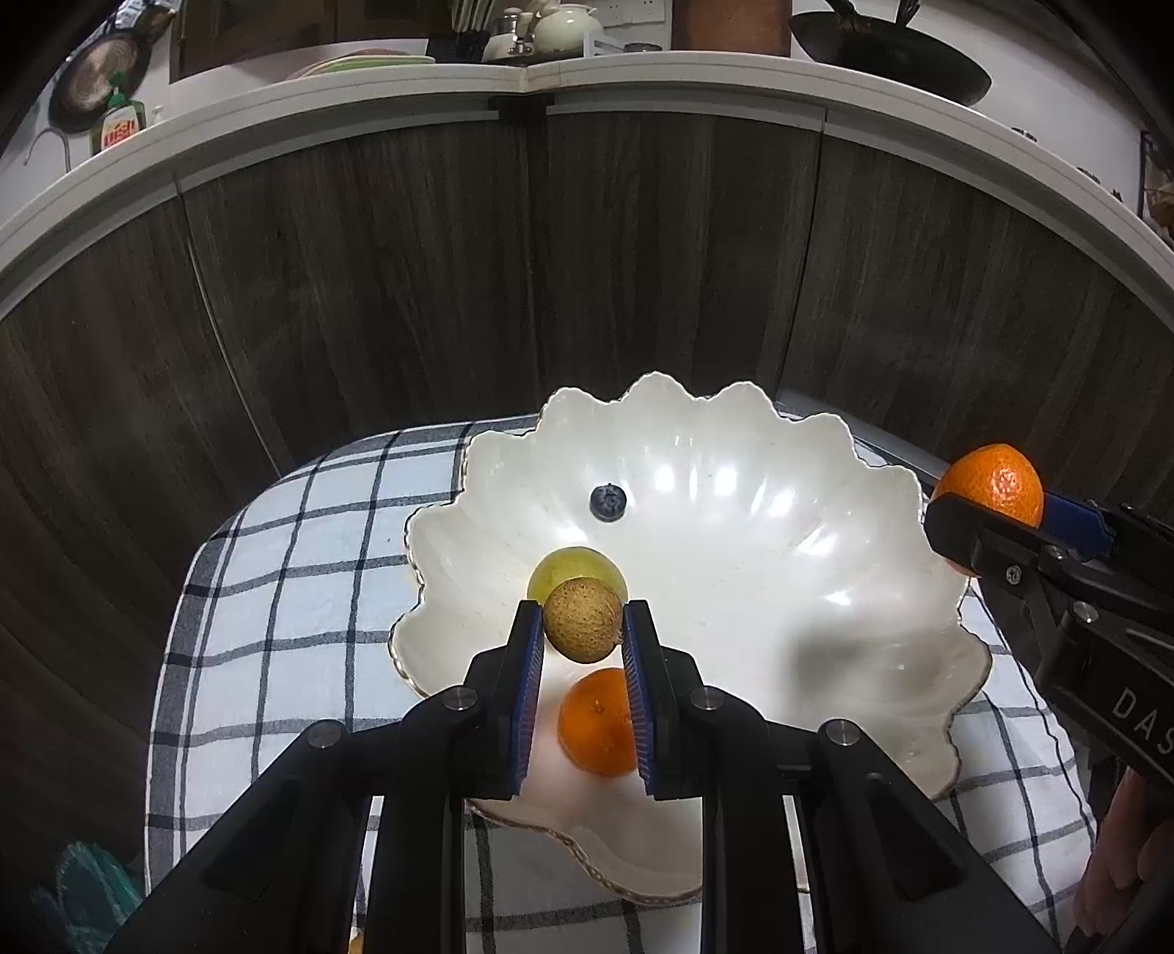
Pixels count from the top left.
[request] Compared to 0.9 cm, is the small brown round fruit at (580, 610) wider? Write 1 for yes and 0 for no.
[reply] 1
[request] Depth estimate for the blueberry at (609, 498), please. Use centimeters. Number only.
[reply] 27.7
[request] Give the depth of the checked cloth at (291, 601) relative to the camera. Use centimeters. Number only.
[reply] 24.0
